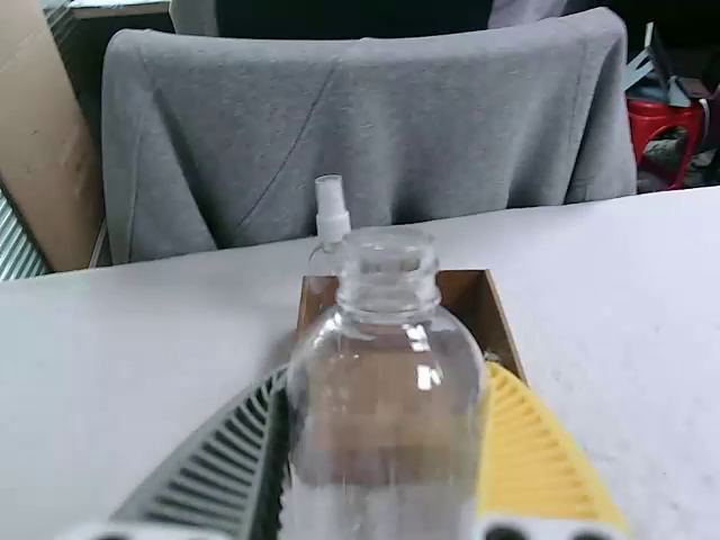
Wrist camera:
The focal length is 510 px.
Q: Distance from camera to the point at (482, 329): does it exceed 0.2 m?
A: yes
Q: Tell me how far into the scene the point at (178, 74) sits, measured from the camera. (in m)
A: ~0.412 m
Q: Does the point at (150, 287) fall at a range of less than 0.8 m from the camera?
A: yes
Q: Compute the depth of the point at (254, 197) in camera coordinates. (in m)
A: ~0.482 m
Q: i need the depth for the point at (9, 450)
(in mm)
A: ~350 mm
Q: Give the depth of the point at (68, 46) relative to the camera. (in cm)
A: ~110.9 cm
